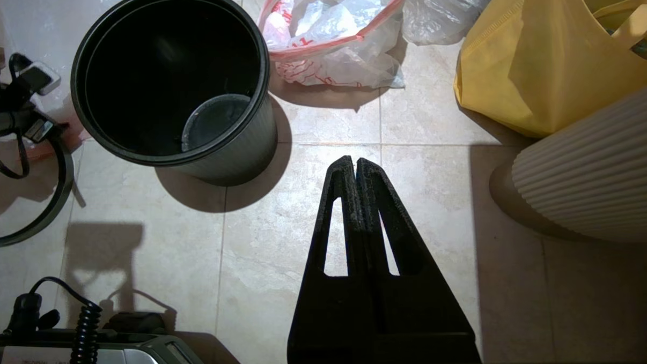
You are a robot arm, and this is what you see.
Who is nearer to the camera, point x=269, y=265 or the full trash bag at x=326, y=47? the full trash bag at x=326, y=47
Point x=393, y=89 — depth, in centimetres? It's about 71.9 centimeters away.
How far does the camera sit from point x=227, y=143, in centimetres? I'd estimate 43.8 centimeters.
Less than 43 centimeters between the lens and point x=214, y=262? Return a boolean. False
